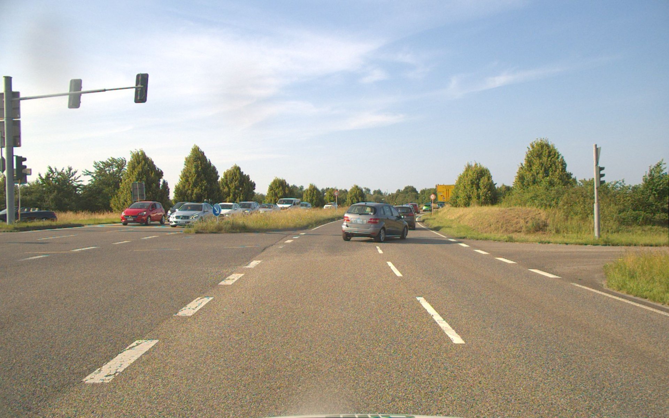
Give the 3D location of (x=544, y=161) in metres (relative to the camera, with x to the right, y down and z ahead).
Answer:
(16.29, -3.35, 44.88)

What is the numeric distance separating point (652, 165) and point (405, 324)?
1096 inches

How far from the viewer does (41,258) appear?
15064 mm

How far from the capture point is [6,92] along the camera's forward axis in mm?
28285

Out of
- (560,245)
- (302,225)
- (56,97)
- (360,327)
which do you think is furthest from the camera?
(302,225)

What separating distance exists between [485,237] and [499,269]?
13061mm

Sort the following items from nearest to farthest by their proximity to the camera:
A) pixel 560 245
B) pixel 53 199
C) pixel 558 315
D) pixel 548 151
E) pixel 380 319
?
pixel 380 319, pixel 558 315, pixel 560 245, pixel 548 151, pixel 53 199

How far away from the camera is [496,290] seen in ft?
34.1

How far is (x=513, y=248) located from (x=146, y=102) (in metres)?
18.6

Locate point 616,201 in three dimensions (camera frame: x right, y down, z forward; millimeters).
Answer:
(14818, -226, 30136)

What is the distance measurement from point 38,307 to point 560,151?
142 feet

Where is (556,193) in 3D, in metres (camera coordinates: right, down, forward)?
(12.51, -0.67, 32.42)

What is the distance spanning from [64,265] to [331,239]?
12.6 meters

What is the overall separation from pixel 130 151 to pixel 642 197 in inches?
2210

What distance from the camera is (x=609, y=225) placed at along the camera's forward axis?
92.2 feet

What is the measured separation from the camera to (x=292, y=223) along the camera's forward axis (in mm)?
32856

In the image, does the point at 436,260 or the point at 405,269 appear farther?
the point at 436,260

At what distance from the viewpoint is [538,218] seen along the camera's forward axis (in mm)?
30572

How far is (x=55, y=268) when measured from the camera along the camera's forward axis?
12.9 m

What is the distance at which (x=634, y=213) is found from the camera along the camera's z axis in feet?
94.6

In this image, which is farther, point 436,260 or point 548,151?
point 548,151

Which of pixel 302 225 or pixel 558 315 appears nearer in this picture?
pixel 558 315

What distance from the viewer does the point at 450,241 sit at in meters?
24.4
